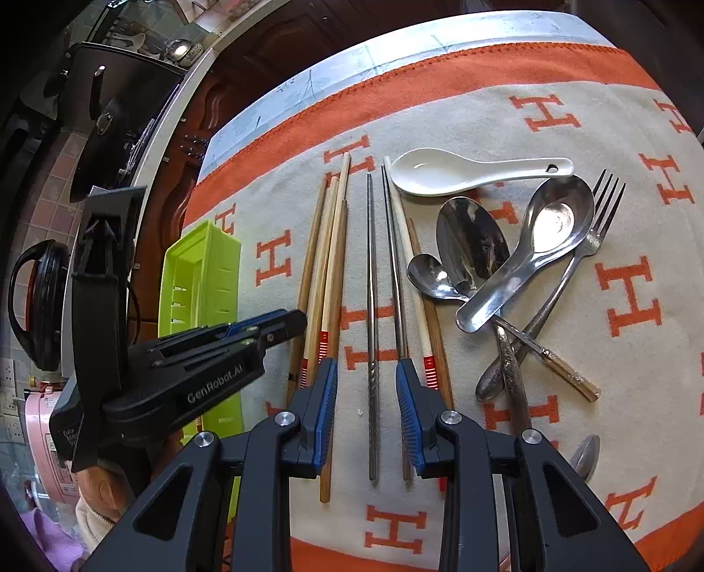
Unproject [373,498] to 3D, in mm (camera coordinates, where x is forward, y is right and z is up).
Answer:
(157, 7, -141)

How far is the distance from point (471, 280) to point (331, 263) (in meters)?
0.100

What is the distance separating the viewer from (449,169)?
0.525 ft

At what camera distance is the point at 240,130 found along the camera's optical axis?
328mm

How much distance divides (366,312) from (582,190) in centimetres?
16.4

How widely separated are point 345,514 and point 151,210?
55.8 centimetres

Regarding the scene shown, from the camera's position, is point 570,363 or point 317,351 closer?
point 570,363

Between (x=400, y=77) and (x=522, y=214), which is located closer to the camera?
(x=522, y=214)

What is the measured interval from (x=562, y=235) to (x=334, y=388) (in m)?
0.151

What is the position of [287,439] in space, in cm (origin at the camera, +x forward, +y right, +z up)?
(7.1, -2.3, -4.1)

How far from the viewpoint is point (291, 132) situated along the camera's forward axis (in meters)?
0.254

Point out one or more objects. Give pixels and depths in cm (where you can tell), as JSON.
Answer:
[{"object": "dark cabinet", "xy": [124, 110]}, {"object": "white ceramic spoon", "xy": [462, 174], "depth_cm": 15.5}, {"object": "green tray", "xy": [200, 281]}, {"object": "fork", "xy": [590, 238], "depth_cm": 11.7}, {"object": "metal chopstick", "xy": [373, 308], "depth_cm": 17.7}]

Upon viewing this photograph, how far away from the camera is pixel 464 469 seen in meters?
0.055

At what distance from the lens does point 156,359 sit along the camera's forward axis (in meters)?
0.109

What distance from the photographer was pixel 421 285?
15.4cm

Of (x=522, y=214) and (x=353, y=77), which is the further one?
(x=353, y=77)

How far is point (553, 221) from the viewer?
128 mm

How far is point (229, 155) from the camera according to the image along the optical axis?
1.056 feet
